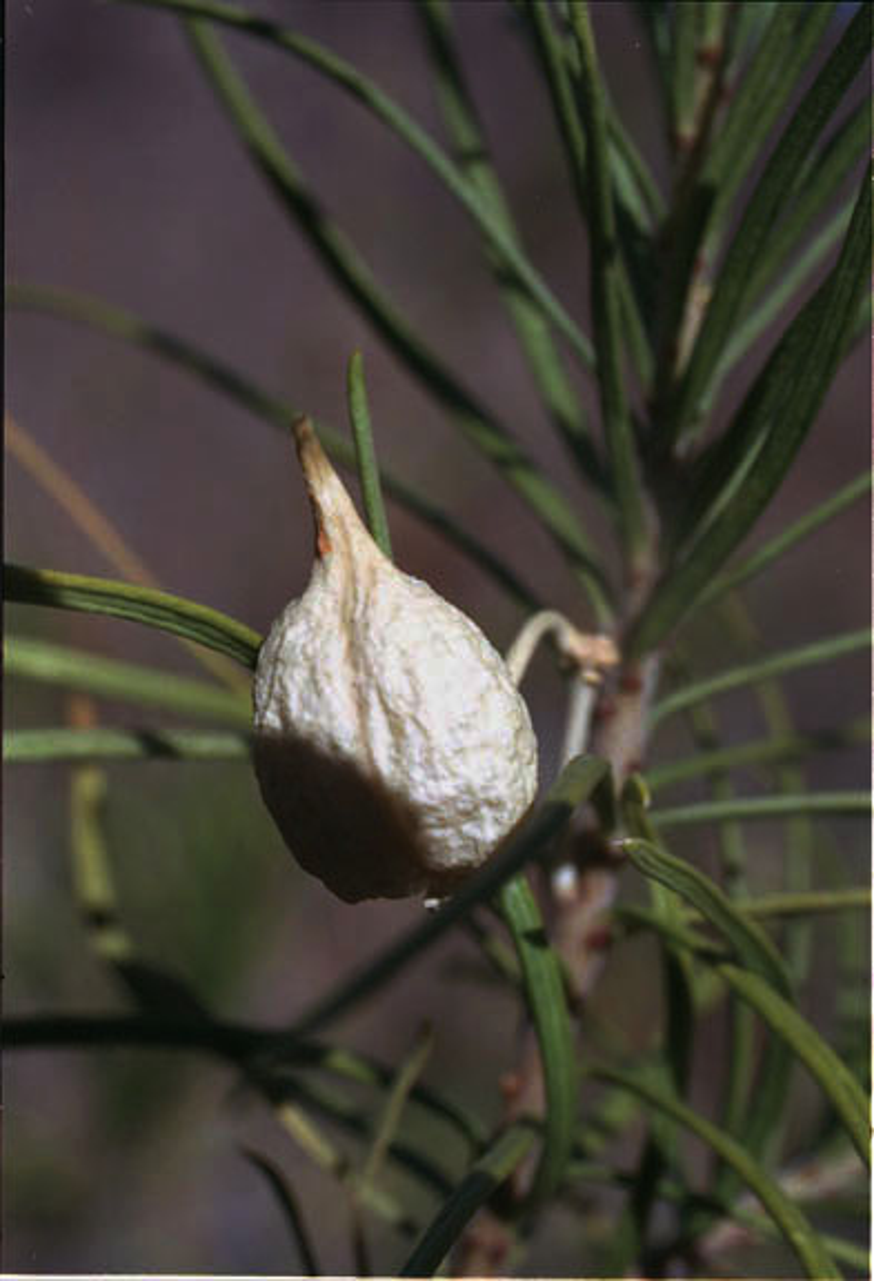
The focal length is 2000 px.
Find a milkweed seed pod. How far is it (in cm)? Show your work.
Pixel: (383, 719)
Edge pixels: (303, 421), (428, 892)
Size in the image = √((428 − 303)² + (892 − 421)²) = 487 px
Actual size ≈ 4.8 cm
Distance from the camera = focal length × actual size ÷ size in the image = 2000 × 4.8 ÷ 487 = 19.7 cm
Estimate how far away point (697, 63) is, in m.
0.285
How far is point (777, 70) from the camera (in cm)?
26.0
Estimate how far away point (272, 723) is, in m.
0.198
